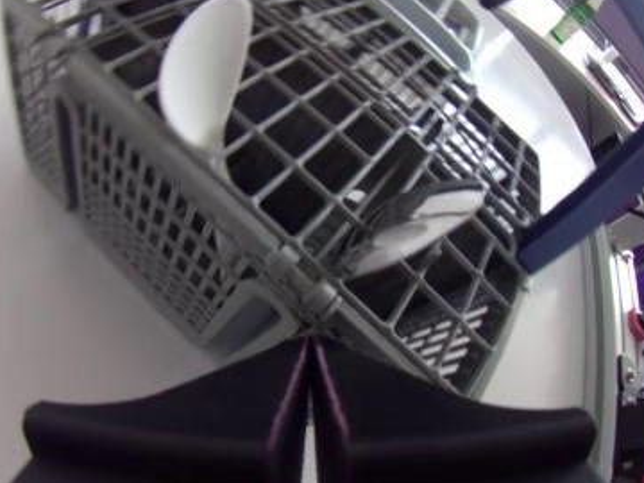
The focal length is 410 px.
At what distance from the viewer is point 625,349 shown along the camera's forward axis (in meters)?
0.32

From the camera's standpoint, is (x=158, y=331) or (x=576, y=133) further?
(x=576, y=133)

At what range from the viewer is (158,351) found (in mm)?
178

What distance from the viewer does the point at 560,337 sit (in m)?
0.33

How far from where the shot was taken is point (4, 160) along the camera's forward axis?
0.578 feet

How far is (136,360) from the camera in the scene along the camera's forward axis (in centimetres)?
17.2

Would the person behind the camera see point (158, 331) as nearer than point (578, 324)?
Yes

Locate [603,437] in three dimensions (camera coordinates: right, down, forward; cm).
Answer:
(25.1, 17.3, 26.5)

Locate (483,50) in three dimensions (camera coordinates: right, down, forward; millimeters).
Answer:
(271, -316, 585)

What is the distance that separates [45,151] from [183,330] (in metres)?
0.11

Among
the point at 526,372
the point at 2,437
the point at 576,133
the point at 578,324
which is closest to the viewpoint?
the point at 2,437

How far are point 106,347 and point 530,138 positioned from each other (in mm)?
543

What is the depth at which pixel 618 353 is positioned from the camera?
308 millimetres

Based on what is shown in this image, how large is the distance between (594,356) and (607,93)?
52.16 inches

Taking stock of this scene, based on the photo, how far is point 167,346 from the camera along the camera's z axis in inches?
7.14

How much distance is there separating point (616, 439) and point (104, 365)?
0.39 metres

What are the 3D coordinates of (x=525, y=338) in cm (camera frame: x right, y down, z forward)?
(17.0, 8.1, 30.3)

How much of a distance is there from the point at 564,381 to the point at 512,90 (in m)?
0.45

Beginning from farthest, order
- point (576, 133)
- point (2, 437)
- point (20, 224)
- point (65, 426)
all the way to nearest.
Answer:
point (576, 133)
point (20, 224)
point (2, 437)
point (65, 426)

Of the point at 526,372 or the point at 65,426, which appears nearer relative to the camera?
the point at 65,426

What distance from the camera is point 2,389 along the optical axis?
132 millimetres

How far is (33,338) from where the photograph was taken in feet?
0.49

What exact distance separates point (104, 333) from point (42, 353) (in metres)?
0.03
